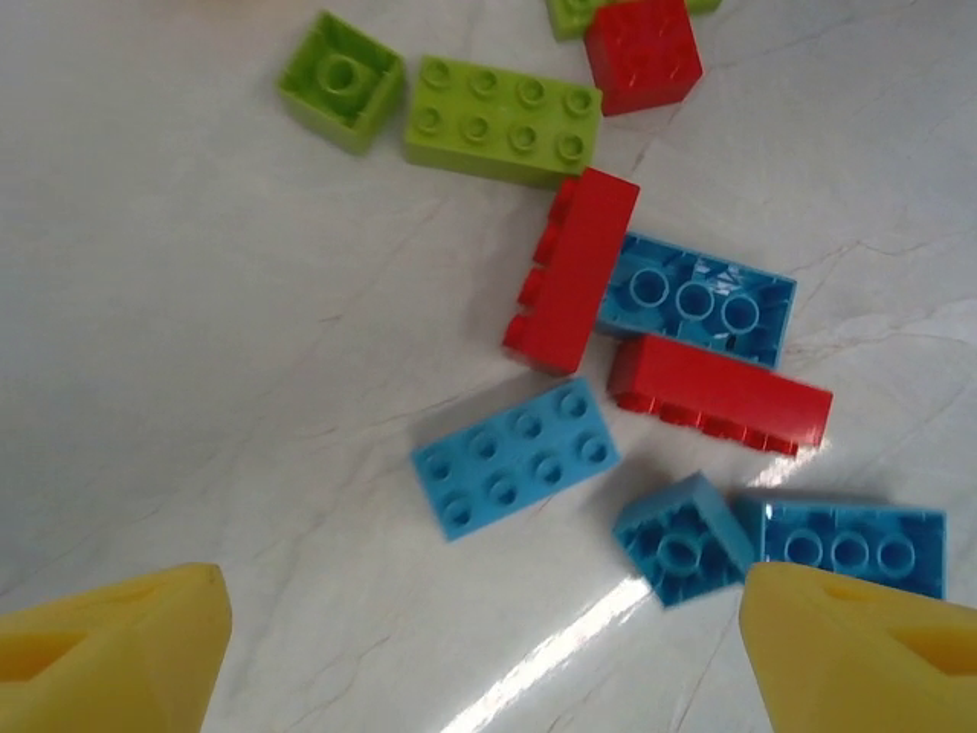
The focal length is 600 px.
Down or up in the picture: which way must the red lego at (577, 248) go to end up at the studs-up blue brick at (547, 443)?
down
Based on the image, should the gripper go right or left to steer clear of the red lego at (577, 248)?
left
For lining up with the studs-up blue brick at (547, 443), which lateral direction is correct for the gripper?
right
